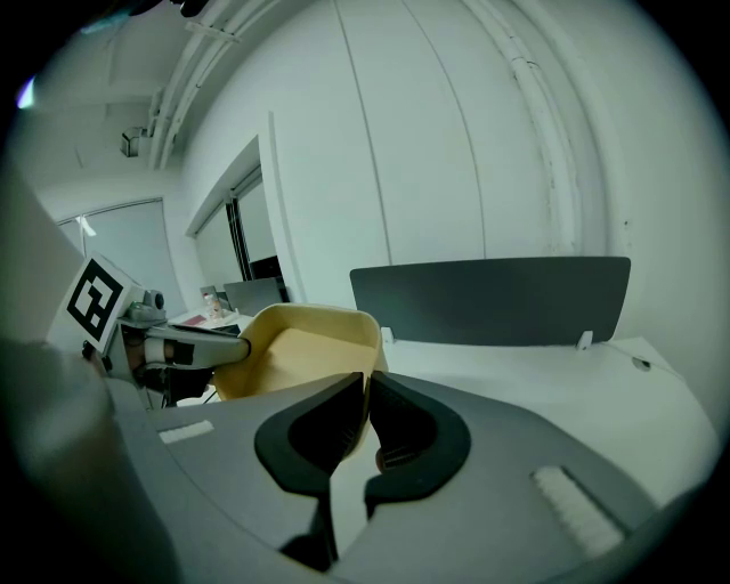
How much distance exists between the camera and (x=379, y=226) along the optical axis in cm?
55.8

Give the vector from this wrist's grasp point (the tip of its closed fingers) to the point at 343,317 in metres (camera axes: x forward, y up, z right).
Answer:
(0.051, 0.027, -0.014)

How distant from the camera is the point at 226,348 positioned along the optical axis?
0.438 feet

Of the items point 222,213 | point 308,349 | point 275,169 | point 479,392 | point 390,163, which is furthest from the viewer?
point 222,213

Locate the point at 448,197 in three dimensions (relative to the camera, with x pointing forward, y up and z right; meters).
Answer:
(0.440, 0.266, 0.241)

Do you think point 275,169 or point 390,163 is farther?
point 275,169

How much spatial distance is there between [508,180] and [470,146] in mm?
143

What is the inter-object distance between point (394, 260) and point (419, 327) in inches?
9.39

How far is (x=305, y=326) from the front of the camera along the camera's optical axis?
0.607 ft

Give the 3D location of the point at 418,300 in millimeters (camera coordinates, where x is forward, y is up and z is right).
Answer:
(456, -31, 141)

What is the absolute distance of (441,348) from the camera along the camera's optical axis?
1.525ft

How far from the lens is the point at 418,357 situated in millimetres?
454

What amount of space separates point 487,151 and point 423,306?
1.583 ft

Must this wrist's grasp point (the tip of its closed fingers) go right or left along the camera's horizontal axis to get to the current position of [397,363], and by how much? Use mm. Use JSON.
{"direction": "right", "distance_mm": 94}

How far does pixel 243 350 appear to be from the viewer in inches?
5.86

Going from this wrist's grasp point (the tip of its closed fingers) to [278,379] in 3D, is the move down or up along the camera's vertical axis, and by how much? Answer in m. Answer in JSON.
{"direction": "down", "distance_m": 0.039}

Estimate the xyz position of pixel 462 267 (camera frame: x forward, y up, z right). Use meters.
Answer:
(0.372, 0.051, 0.226)

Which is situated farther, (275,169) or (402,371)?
(275,169)

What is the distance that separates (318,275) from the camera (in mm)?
744

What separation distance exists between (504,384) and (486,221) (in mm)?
425

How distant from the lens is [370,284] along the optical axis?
0.51 m

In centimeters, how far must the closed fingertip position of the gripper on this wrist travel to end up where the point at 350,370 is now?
4.7

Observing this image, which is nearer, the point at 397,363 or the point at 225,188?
the point at 397,363

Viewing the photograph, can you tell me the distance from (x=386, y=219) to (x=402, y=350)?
421 millimetres

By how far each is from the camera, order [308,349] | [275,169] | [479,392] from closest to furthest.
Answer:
1. [308,349]
2. [479,392]
3. [275,169]

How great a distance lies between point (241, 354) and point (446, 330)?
0.47 metres

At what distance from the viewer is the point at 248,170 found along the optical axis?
93.7cm
